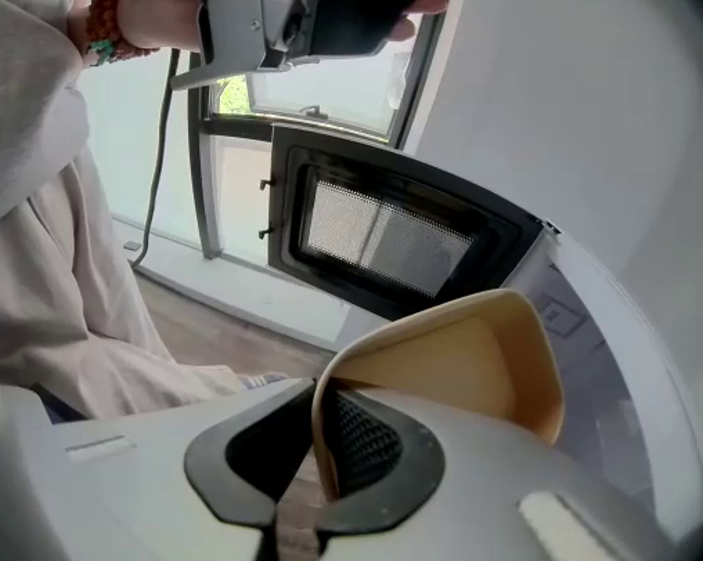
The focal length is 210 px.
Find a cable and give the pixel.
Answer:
(162, 134)

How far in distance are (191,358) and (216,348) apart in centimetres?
13.8

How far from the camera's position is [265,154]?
83.9 cm

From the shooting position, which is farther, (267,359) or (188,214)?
(188,214)

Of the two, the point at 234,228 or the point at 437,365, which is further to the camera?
the point at 234,228

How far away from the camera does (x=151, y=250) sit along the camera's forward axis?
1066mm

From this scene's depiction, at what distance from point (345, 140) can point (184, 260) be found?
4.490ft

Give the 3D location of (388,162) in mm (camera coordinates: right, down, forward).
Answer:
(43, -131, 216)

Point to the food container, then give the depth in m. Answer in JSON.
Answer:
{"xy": [471, 365], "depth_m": 0.147}

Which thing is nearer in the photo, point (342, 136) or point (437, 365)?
point (437, 365)

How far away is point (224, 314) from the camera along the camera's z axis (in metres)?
0.99

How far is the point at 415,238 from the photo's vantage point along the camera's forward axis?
27.3 centimetres

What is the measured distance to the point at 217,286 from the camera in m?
1.03

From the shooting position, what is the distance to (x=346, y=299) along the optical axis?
1.149 ft

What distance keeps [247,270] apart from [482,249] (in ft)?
3.94

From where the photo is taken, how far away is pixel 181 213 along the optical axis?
42.87 inches

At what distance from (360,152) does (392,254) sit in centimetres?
14.3

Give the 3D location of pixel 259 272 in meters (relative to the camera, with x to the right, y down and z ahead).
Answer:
(-0.543, -0.046, 1.158)

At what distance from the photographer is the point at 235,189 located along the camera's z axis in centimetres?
96.4

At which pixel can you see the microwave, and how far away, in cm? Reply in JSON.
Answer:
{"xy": [386, 241], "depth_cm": 28.9}
